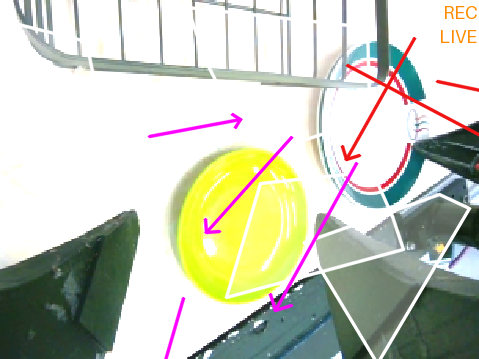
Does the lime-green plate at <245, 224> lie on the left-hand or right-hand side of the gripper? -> Right
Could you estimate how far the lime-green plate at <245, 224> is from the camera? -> 32.4 centimetres
